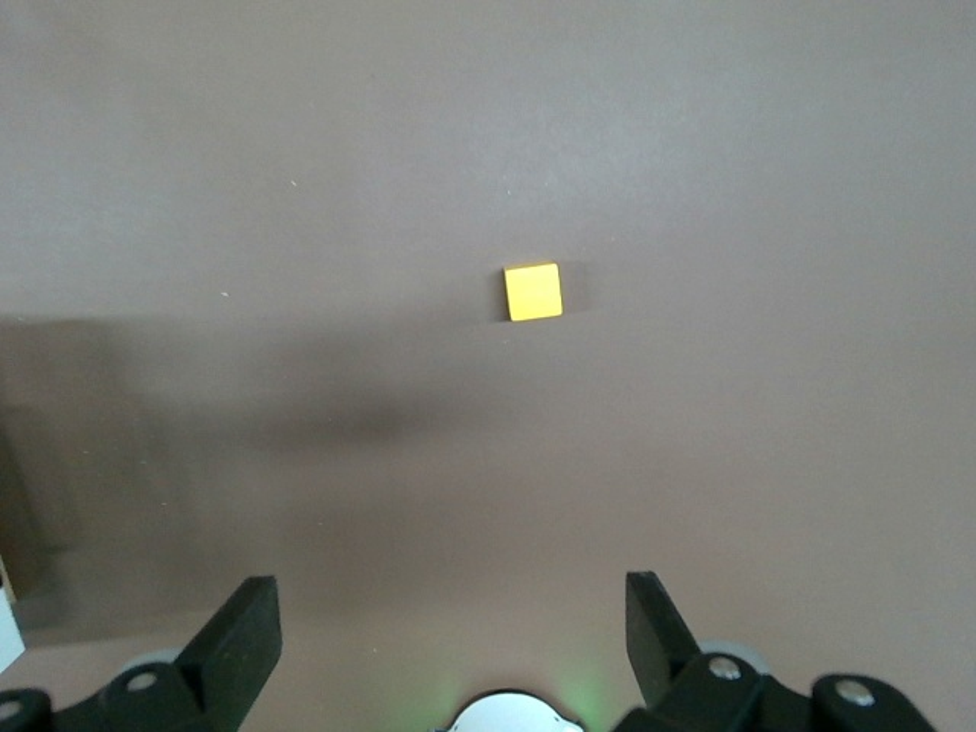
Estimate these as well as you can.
Could you tell me the side and height adjustment to line the gripper up with the block @ (532, 292) in centimetres? right by 5.6, up by 8.6
With 100 cm more along my pointing direction, would I still be short of the block @ (532, 292)? (yes/no) no
